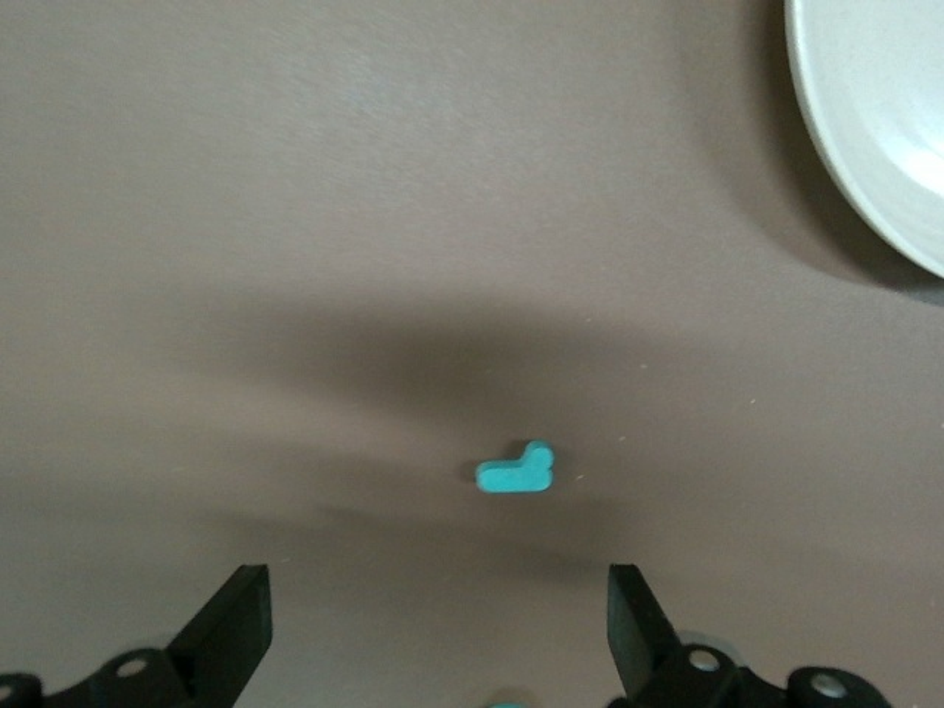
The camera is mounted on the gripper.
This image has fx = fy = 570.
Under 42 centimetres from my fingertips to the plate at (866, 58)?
Yes.
